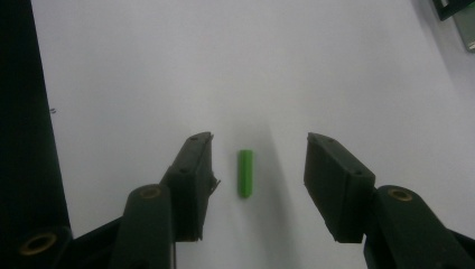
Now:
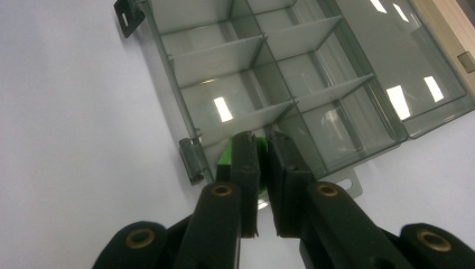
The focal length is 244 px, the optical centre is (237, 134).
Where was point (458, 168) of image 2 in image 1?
out of view
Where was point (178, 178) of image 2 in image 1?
[418, 16]
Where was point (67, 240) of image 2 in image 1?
[314, 60]
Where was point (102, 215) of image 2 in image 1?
[344, 42]
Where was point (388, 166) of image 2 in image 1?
out of view
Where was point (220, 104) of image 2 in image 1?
out of view
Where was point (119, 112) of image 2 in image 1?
out of view
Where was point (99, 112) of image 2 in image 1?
out of view
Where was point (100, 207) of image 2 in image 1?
[341, 35]
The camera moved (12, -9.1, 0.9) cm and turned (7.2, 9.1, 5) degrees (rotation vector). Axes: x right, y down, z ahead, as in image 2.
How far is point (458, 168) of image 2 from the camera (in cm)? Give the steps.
Match in image 1: out of view, so can't triangulate
Estimated depth ~ 20.7 cm
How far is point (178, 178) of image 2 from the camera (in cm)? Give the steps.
Match in image 1: (418, 16)
Lens distortion: small
Without the rotation = (418, 16) rotated by (-7.2, -9.1, -5) degrees = (349, 49)
Shift in x = 349 - 178 = 171 px
Pixels from centre = 349 - 237 = 112 px
Depth = (focal length * move right - pixels from centre * move ahead) / shift = (244 * 12 - 112 * 0.9) / 171 = (2928 - 100.8) / 171 = 2827.2 / 171 = 16.5 cm
